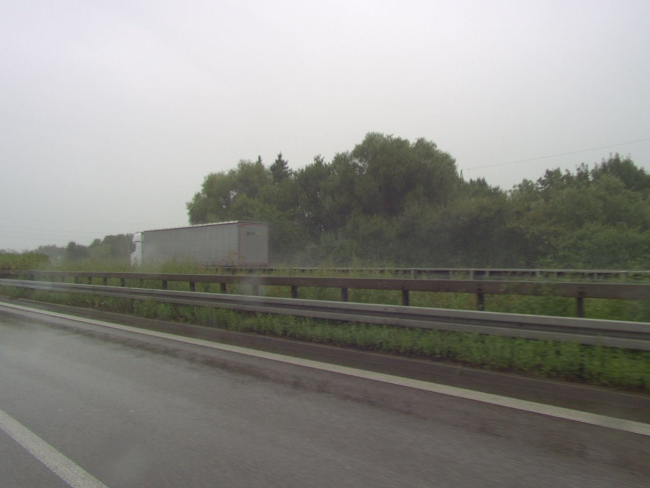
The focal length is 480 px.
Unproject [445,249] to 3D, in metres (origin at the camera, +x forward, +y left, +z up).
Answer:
(32.99, -8.47, -0.41)

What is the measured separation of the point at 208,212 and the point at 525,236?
42.5 m

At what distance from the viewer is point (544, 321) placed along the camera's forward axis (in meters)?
5.86

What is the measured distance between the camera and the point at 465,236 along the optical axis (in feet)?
104

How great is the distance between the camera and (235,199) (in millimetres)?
64620

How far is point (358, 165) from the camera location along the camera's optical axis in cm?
5065

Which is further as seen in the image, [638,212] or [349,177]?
[349,177]

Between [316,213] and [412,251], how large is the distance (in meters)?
17.8

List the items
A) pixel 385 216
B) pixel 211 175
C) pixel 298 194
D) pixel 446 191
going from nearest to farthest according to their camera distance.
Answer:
1. pixel 385 216
2. pixel 446 191
3. pixel 298 194
4. pixel 211 175

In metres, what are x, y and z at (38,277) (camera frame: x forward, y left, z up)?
(22.20, 13.13, -1.51)

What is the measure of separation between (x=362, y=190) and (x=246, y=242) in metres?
18.3

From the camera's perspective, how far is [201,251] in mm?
34683

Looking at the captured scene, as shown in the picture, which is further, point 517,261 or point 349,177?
point 349,177

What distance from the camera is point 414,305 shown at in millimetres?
7712

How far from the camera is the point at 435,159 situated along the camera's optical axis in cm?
4725

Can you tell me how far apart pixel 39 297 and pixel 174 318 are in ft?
31.5

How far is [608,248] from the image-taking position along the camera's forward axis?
25.9 m

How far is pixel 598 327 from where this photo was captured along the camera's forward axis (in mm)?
5472

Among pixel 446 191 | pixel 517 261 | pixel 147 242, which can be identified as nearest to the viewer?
pixel 517 261

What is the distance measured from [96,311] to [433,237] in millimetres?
23477

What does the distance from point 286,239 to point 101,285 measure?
16.3m

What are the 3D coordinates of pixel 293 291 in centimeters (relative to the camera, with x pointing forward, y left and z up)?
(1057, 70, -104)

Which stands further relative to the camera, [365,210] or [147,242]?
[365,210]
